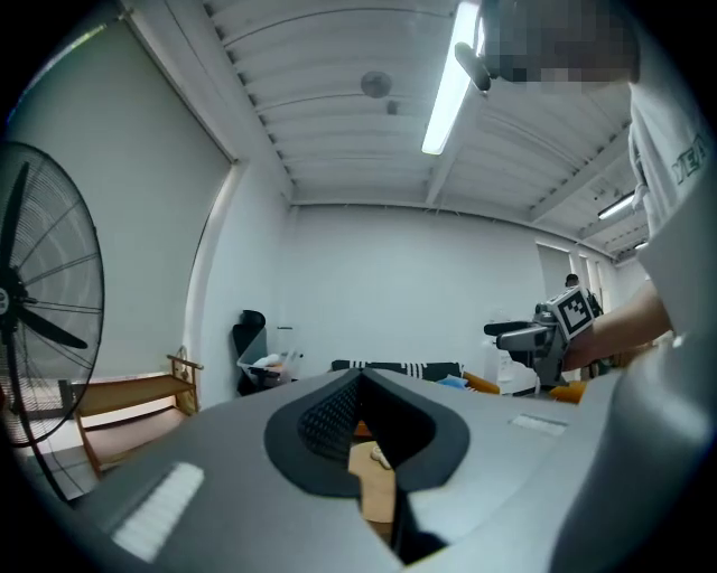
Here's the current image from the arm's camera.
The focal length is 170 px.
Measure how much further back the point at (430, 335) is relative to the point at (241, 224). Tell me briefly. Close to 0.54 m.
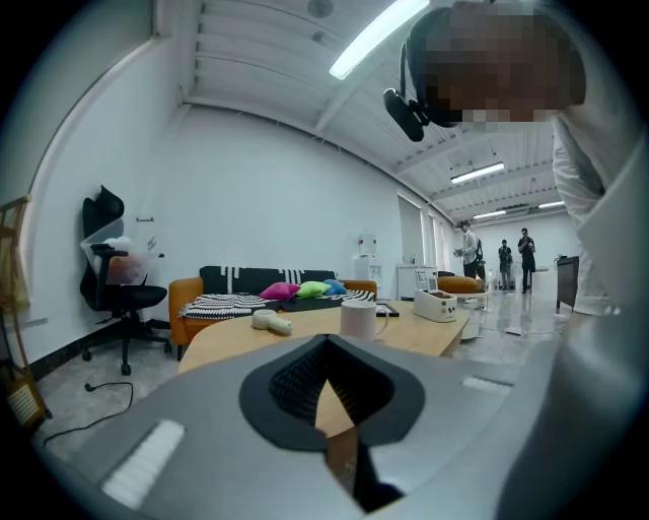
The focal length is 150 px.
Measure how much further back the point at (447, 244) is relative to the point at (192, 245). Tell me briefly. Close to 3.57 m.
